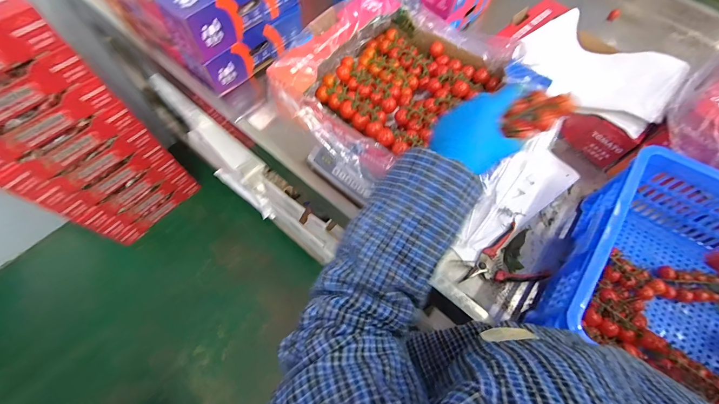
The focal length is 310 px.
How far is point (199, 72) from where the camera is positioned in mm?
696

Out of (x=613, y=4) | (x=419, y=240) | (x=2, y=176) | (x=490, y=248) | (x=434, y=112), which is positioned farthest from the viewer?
(x=613, y=4)

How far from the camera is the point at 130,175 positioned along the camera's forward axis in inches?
48.08

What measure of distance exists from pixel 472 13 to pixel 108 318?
1.719 meters

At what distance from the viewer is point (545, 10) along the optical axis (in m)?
0.836

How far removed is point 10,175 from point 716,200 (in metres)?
1.689

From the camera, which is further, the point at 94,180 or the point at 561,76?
the point at 94,180

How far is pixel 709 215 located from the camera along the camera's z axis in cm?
57.3

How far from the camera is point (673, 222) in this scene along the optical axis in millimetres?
641

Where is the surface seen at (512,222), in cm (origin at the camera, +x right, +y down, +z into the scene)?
(31.9, 4.3, 64.3)

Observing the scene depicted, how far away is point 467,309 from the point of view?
53.1cm

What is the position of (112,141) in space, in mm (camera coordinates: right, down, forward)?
(-849, -207, 1060)

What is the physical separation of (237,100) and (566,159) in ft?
2.635

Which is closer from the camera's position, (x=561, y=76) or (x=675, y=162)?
(x=675, y=162)

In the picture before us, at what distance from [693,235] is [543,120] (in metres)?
0.560

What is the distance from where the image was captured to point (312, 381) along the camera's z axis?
0.745ft

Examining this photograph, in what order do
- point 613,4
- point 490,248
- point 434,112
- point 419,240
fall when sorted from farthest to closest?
point 613,4, point 490,248, point 434,112, point 419,240

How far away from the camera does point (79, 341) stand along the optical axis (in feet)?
3.901

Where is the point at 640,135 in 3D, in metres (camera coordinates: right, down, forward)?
(0.593, -0.140, 0.651)

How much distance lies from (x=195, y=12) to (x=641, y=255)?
991 millimetres

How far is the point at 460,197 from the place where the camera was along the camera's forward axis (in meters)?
0.283

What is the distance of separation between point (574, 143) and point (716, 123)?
23.6 centimetres

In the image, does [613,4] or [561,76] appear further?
[613,4]
